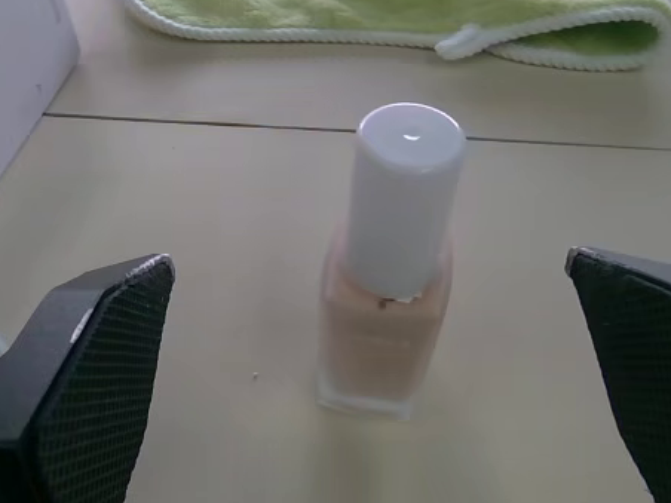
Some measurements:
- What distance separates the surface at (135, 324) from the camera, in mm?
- I'd say 83mm.
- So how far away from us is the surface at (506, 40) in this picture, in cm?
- Looks like 31.0cm.
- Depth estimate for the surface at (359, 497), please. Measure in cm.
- The surface at (359, 497) sits about 17.2cm away.
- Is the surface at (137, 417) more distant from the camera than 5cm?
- Yes.
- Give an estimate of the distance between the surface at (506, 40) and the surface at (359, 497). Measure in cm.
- Just about 24.7cm.
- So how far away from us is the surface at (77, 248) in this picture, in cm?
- Roughly 22.8cm from the viewpoint.
